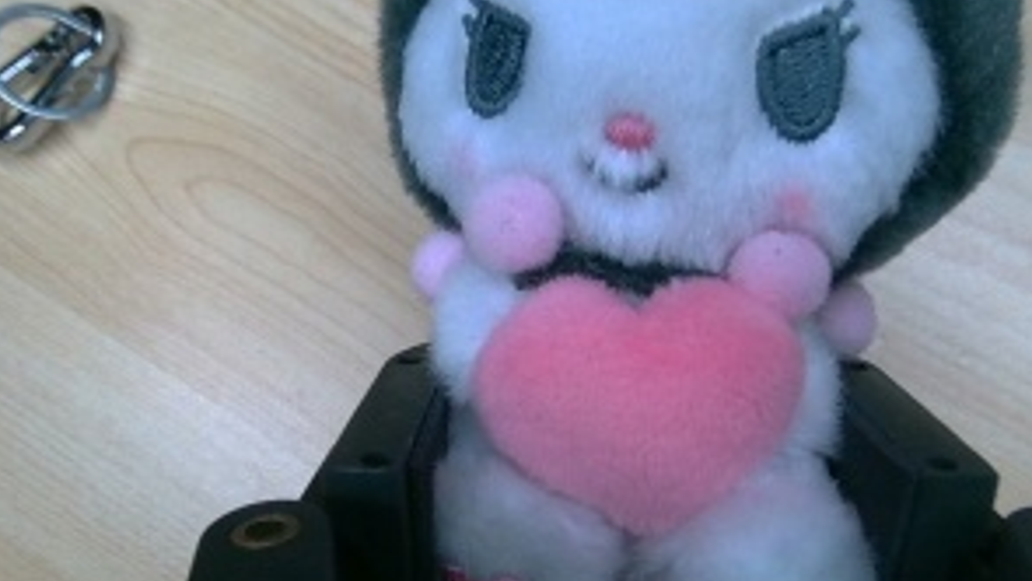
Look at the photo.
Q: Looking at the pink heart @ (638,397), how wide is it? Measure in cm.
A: approximately 2.8 cm
